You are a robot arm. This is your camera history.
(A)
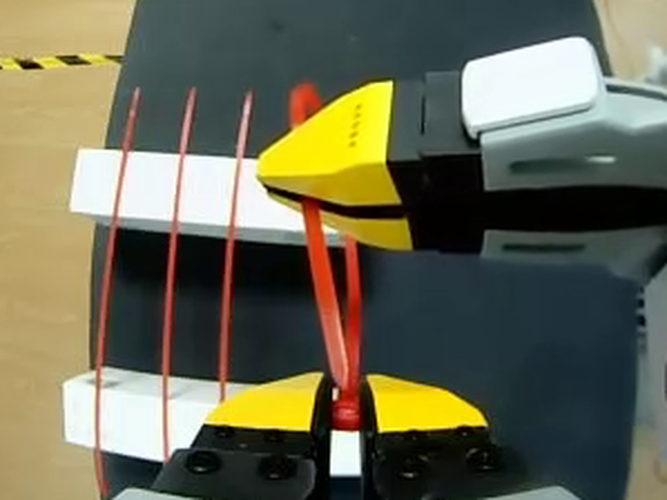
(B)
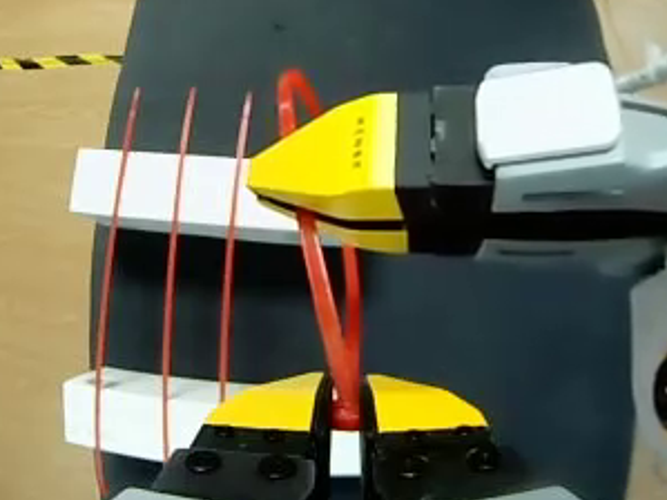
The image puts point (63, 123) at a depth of 1269mm.
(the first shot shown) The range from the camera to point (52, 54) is 1282mm.
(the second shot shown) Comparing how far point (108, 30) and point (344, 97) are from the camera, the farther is point (108, 30).
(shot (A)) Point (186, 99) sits 525mm from the camera.
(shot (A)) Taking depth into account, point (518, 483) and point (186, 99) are 549mm apart.
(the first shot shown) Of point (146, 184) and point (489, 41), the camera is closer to point (146, 184).
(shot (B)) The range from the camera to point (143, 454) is 379mm.
